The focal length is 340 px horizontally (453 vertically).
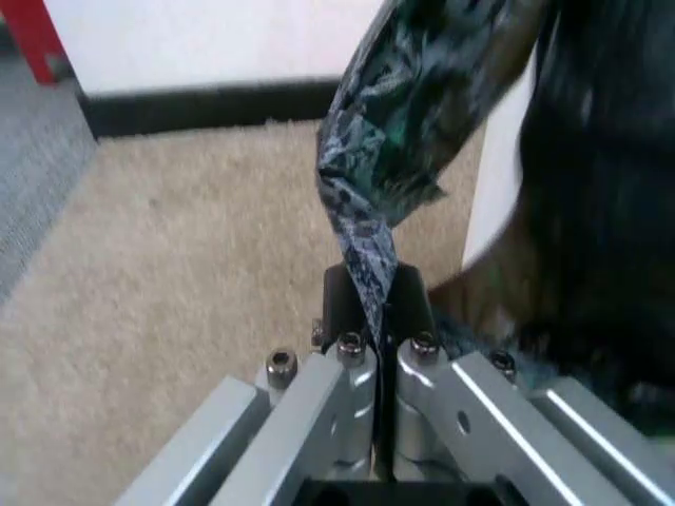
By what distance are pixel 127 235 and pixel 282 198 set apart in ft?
0.62

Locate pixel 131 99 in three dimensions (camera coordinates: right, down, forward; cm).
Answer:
(-30.1, -17.3, 49.5)

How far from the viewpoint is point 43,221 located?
422 mm

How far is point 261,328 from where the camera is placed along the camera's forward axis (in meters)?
0.34

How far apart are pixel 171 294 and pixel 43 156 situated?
0.33 m

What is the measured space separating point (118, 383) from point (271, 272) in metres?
0.16

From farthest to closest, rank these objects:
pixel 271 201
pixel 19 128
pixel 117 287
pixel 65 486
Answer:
pixel 19 128 → pixel 271 201 → pixel 117 287 → pixel 65 486

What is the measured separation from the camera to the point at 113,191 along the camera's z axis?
1.477 feet

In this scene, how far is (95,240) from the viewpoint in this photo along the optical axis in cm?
40.0

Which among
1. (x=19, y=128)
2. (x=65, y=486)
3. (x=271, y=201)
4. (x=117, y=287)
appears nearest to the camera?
(x=65, y=486)

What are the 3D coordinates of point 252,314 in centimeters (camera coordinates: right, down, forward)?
(-8.5, 4.4, 34.7)

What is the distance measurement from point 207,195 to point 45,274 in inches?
7.25

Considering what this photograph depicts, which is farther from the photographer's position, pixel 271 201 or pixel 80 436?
pixel 271 201

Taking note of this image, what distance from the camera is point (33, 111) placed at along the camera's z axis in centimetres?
57.6

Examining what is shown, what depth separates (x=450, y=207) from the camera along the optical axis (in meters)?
0.43

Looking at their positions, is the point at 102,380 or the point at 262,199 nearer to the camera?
the point at 102,380

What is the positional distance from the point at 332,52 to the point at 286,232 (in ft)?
0.70

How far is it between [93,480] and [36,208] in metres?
0.32

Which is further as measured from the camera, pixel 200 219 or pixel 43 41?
pixel 43 41

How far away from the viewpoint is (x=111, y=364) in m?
0.32

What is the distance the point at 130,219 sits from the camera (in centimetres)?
42.0

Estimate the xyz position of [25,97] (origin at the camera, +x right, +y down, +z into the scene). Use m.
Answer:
(-0.557, -0.214, 0.604)

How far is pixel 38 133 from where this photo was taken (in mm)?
536
